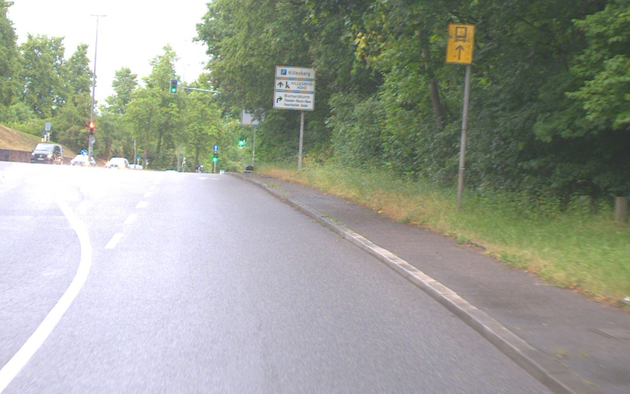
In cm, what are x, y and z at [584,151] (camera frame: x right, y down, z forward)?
(448, -75, 2814)

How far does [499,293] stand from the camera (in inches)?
605

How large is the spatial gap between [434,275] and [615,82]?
6.82 metres

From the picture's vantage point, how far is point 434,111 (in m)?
39.7

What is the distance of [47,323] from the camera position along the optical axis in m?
13.2

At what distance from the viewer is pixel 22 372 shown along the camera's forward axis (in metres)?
10.7

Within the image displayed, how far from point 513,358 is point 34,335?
3578 mm

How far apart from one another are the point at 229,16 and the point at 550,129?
46148 mm

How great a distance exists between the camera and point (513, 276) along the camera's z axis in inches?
678

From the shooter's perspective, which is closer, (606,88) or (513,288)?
(513,288)

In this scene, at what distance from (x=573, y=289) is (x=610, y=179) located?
11.0 meters

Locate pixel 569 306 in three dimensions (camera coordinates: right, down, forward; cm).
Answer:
(217, 93, 1449)

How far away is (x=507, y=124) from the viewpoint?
97.8 ft

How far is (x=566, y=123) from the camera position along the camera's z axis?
26.4 metres

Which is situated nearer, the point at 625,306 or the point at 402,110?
the point at 625,306

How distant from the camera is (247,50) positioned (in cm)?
6372

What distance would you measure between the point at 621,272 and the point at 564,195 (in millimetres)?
11599

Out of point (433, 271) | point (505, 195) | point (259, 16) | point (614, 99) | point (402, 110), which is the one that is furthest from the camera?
point (259, 16)

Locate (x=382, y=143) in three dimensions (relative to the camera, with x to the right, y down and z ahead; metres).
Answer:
(1.86, -1.48, 46.78)

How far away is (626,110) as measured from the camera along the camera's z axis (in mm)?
23459

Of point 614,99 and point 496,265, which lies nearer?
point 496,265

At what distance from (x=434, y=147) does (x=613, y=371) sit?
2935 cm

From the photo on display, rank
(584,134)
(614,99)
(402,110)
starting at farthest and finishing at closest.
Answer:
(402,110), (584,134), (614,99)
